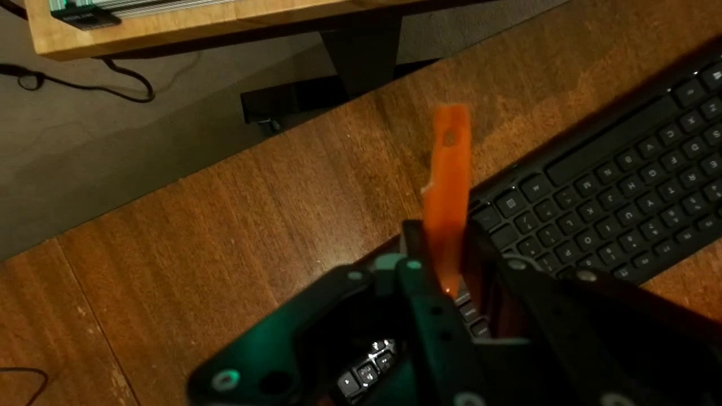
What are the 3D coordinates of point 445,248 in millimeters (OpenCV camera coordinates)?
(31, 17, 155)

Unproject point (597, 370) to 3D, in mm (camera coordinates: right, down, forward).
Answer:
(43, 31, 76)

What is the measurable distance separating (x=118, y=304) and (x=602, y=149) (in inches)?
17.50

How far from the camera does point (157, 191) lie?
14.58 inches

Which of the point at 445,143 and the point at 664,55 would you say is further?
the point at 664,55

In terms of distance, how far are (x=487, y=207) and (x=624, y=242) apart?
0.372 feet

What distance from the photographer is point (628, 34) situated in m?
0.35

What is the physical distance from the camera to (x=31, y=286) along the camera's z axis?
382mm

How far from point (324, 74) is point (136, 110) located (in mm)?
520

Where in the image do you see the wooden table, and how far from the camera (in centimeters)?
(282, 214), 36.9 centimeters

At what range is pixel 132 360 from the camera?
1.260 ft

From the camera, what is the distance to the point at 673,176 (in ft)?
1.10

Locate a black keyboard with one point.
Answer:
(609,180)

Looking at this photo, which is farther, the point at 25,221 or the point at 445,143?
the point at 25,221

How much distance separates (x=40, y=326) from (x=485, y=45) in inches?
18.72

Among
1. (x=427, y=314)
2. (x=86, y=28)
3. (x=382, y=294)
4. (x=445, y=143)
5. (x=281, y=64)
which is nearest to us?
(x=427, y=314)

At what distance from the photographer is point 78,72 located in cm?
112.8

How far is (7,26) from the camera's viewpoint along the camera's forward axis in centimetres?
113.1

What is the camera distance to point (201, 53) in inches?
43.52
